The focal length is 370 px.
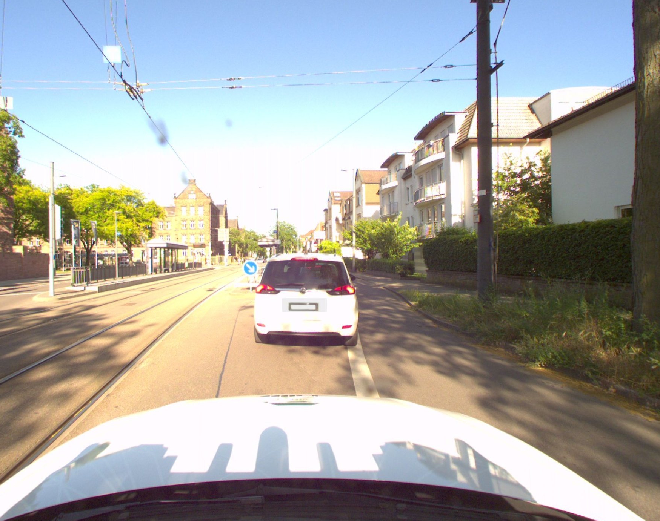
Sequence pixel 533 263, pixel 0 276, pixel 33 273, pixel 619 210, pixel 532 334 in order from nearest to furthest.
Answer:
pixel 532 334 < pixel 533 263 < pixel 619 210 < pixel 0 276 < pixel 33 273

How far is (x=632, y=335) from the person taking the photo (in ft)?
15.8

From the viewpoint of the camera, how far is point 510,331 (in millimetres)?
6671

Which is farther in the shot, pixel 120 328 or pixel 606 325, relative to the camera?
pixel 120 328

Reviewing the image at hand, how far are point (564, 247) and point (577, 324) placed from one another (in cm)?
628

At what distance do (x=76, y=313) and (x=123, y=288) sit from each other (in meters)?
9.35

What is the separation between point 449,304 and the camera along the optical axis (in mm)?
8966

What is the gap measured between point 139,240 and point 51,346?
2073 inches

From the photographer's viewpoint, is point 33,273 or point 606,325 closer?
point 606,325

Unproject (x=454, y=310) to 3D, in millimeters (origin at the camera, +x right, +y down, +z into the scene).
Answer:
(2923, 1180, 9356)

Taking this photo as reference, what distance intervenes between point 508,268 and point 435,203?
1557cm

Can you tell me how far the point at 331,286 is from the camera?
19.6 feet

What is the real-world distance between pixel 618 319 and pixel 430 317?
4.48 metres

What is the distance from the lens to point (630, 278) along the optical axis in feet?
17.5

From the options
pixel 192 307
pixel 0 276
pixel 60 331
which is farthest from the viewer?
pixel 0 276

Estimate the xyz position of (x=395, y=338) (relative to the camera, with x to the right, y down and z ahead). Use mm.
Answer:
(1177, 1452, 7118)

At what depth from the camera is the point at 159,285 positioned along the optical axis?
20485mm

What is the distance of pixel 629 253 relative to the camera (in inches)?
210

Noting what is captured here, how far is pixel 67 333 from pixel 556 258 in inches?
500

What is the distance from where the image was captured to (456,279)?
17.1 m

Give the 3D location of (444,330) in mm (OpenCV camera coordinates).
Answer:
(2370, 1465, 8189)

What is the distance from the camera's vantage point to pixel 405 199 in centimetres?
3542

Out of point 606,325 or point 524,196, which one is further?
point 524,196
